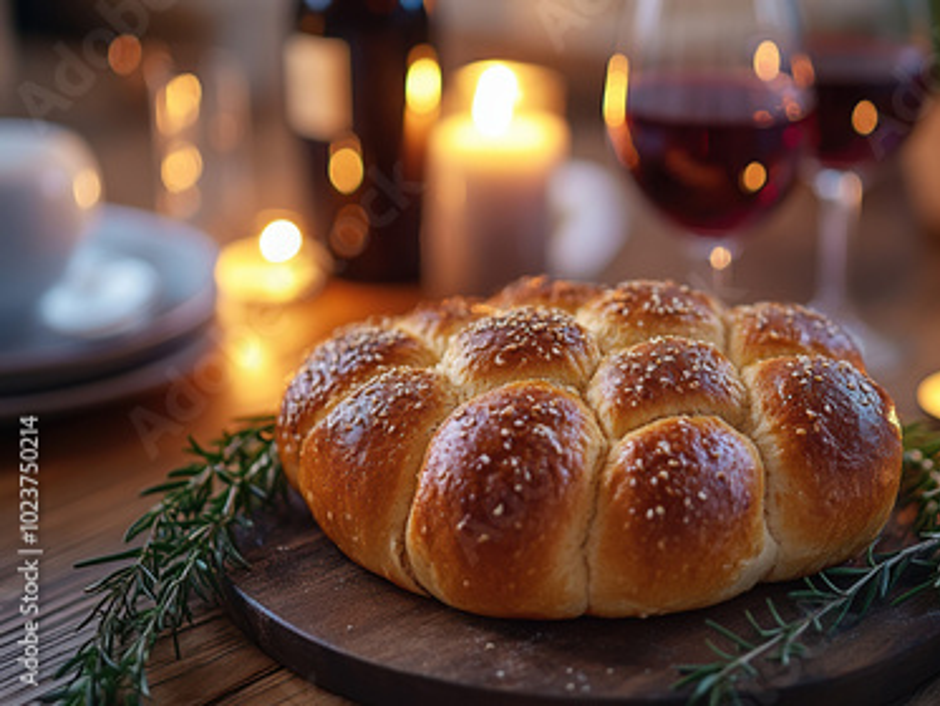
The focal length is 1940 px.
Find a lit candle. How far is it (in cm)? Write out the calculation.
Location: (492, 177)
Edge pixels: (467, 293), (517, 64)
Span in pixels = sqrt((517 - 467)**2 + (293 - 64)**2) = 234 px
Physical span ~ 12.3 cm
Distance from the camera = focal length * physical span / span in pixels = 1940 * 12.3 / 234 = 102.0 cm
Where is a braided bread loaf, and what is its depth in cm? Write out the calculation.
Location: (590, 450)
Edge pixels: (278, 439), (898, 450)
Span in pixels = sqrt((898 - 278)**2 + (450 - 439)**2) = 620 px
Physical span ~ 22.7 cm
Distance from the camera = focal length * physical span / span in pixels = 1940 * 22.7 / 620 = 71.0 cm
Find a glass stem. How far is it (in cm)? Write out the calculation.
Location: (835, 238)
Edge pixels: (830, 313), (837, 170)
Span in pixels = sqrt((837 - 830)**2 + (313 - 170)**2) = 143 px
Physical span ~ 7.5 cm
Distance from the camera = focal length * physical span / span in pixels = 1940 * 7.5 / 143 = 101.7 cm
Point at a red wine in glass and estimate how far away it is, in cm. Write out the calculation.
Location: (711, 147)
Edge pixels: (613, 137), (800, 155)
Span in pixels = sqrt((800 - 613)**2 + (155 - 137)**2) = 188 px
Physical span ~ 8.7 cm
Distance from the camera = focal length * physical span / span in pixels = 1940 * 8.7 / 188 = 89.8 cm
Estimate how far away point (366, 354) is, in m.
0.751
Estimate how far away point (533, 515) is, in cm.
68.2
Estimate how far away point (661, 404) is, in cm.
71.2
